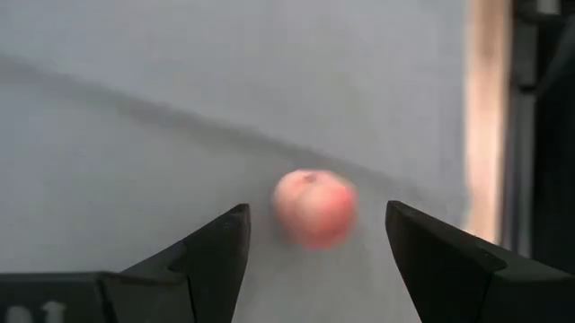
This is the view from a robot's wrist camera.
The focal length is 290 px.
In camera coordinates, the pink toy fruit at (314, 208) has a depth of 11.1 centimeters.
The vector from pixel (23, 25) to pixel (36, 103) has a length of 3.1 centimeters.
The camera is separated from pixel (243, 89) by 12.9 centimeters.
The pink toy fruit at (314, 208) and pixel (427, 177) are 7.4 centimeters apart.
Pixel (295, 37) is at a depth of 14.1 centimeters.
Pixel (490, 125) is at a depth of 17.0 centimeters.
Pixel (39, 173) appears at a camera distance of 10.1 centimeters.
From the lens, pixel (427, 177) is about 15.0 centimeters away.
